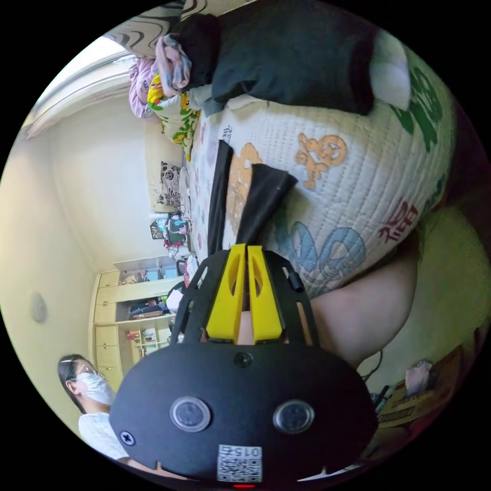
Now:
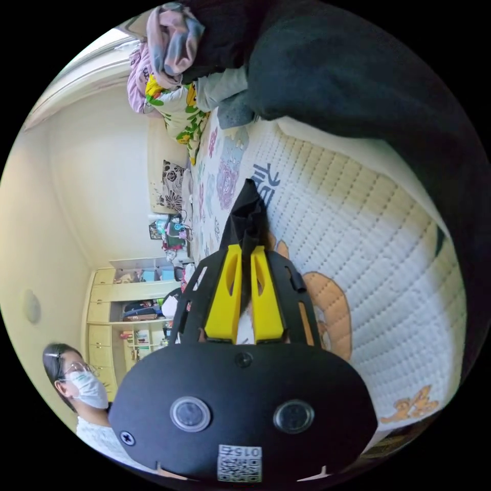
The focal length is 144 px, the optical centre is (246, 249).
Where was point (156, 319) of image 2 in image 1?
[162, 315]
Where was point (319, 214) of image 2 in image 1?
[243, 128]
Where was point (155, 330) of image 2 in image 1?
[161, 328]
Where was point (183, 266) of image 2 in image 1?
[185, 259]
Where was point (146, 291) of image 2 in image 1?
[151, 289]
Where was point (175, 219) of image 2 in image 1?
[174, 216]
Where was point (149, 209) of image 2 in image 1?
[149, 209]
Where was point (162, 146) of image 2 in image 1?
[159, 149]
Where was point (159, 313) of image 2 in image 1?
[164, 309]
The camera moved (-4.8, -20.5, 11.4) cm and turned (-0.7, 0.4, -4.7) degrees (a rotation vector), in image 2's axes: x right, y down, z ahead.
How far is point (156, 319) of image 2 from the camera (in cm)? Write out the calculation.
In image 1: (162, 315)
Lens distortion: too large to triangulate
Depth ≈ 224.8 cm
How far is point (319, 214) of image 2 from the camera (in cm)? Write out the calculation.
In image 1: (243, 128)
Lens distortion: too large to triangulate
Depth ≈ 10.5 cm
